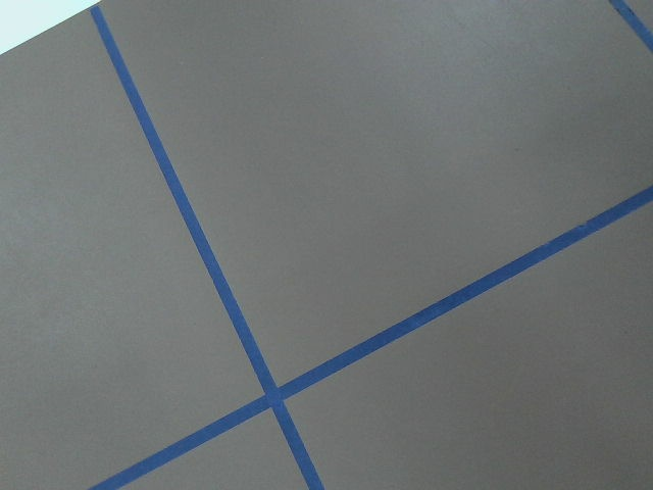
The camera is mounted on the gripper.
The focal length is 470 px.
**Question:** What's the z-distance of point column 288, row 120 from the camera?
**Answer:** roughly 404 millimetres

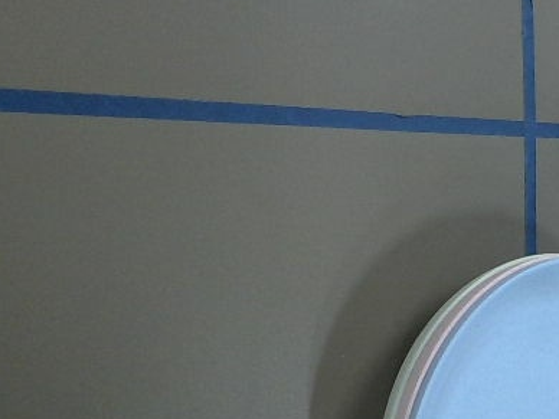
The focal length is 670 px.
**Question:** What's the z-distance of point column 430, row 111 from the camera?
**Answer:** roughly 383 millimetres

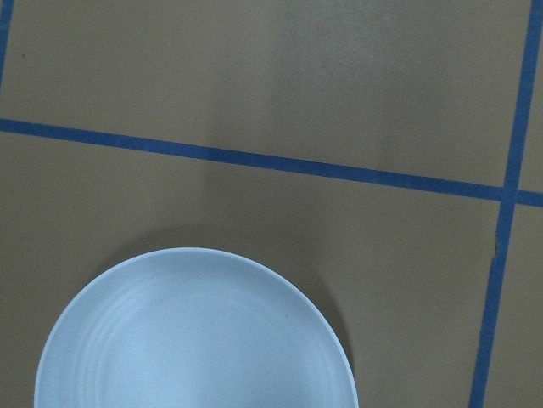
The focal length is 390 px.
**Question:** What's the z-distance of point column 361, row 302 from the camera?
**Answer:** roughly 288 millimetres

